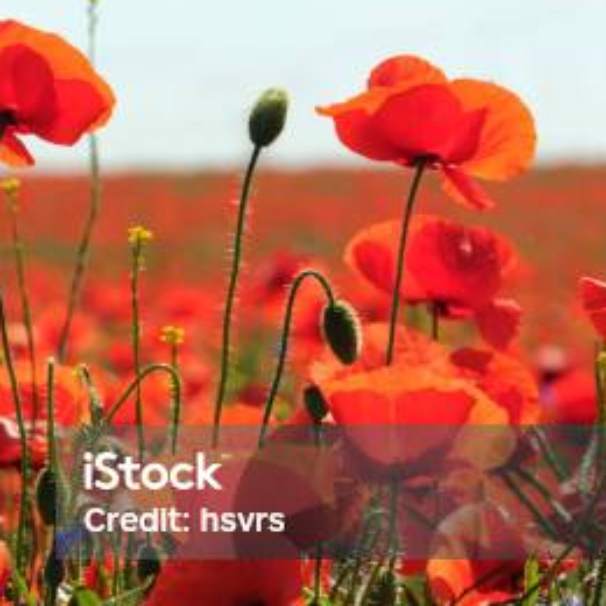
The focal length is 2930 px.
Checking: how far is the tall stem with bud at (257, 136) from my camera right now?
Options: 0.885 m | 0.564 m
0.885 m
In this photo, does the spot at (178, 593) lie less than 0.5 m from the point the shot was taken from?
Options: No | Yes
No
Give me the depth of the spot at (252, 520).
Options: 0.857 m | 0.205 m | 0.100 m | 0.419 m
0.857 m
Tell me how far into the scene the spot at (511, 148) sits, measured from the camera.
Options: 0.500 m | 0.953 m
0.953 m
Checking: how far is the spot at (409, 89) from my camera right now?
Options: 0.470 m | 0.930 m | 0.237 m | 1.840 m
0.930 m
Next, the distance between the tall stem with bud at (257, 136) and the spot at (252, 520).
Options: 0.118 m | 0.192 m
0.118 m
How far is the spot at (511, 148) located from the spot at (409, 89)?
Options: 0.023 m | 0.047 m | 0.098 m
0.047 m
